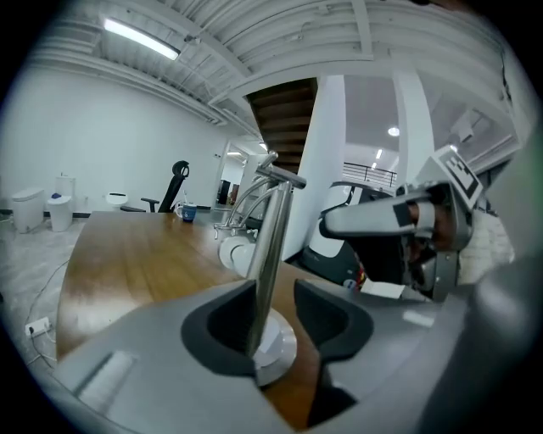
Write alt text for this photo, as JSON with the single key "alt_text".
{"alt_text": "Wide-angle view from a gripper holding a metal stand on a wooden table, in a white-walled room with exposed ceiling beams and a staircase."}

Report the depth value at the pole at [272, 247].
about 0.12 metres

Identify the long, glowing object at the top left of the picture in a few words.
a ceiling light

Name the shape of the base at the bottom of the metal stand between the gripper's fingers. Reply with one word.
round

